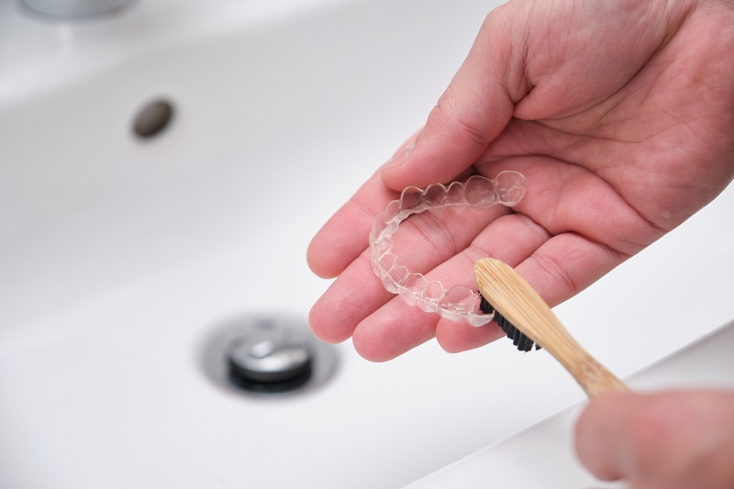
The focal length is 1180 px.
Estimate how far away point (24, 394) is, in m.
0.484
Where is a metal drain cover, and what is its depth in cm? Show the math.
Position in the image: (267, 355)
Opposite edges: (204, 353), (336, 358)
Apparent size = √((336 − 204)² + (358 − 353)²) = 132 px
Physical size ≈ 5.7 cm
Distance from the camera = focal length × physical size / apparent size = 1180 × 5.7 / 132 = 51.0 cm
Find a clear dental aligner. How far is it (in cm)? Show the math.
Position in the image: (434, 201)
Opposite edges: (403, 298), (478, 177)
Apparent size = √((478 − 403)² + (298 − 177)²) = 142 px
Physical size ≈ 5.8 cm
Distance from the camera = focal length × physical size / apparent size = 1180 × 5.8 / 142 = 48.2 cm
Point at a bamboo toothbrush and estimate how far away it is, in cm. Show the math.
Position in the image: (539, 324)
Opposite edges: (474, 265), (627, 390)
Apparent size = √((627 − 474)² + (390 − 265)²) = 198 px
Physical size ≈ 6.4 cm
Distance from the camera = focal length × physical size / apparent size = 1180 × 6.4 / 198 = 38.1 cm
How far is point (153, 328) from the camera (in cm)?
52.1
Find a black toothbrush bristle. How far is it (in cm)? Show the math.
Position in the image: (507, 327)
Opposite edges: (479, 295), (539, 349)
Apparent size = √((539 − 479)² + (349 − 295)²) = 81 px
Physical size ≈ 2.7 cm
Distance from the camera = focal length × physical size / apparent size = 1180 × 2.7 / 81 = 39.3 cm
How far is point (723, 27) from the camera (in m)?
0.451
